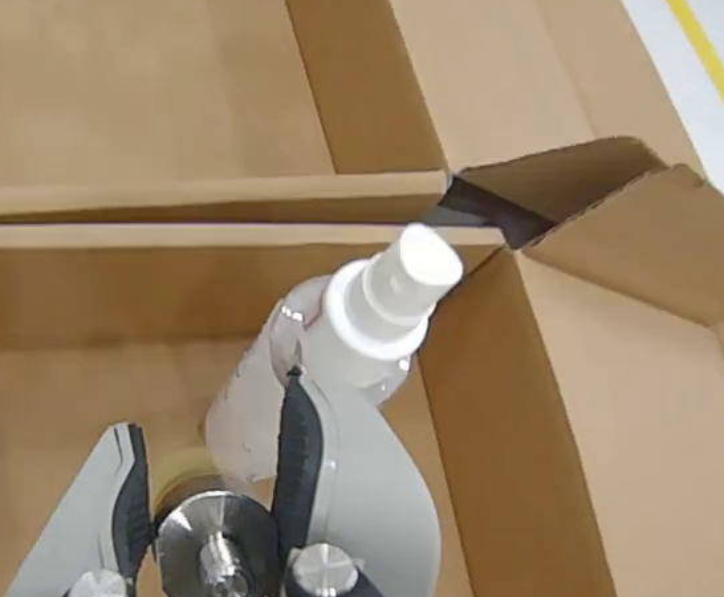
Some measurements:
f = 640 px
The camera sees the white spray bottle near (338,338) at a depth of 15 centimeters.
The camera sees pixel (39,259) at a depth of 19 centimeters.
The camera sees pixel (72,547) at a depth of 9 centimeters.
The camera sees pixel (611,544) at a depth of 22 centimeters.
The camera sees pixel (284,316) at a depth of 17 centimeters.
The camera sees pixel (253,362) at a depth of 19 centimeters.
